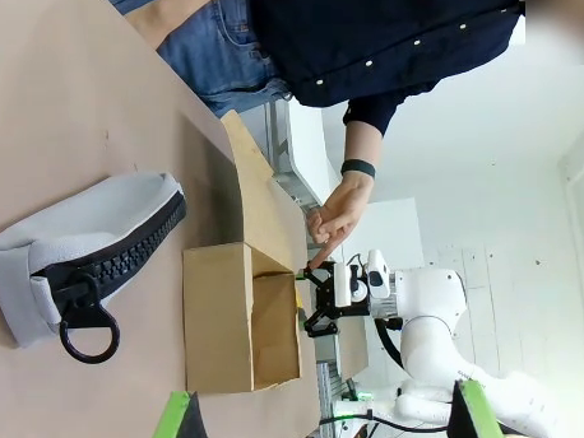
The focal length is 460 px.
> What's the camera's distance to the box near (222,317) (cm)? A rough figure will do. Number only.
54
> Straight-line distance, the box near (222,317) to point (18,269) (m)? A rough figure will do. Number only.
0.31
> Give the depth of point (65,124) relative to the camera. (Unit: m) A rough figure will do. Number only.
0.38
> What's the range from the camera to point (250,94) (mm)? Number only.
820
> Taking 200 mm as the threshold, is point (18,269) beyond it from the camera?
yes
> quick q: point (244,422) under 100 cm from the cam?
yes
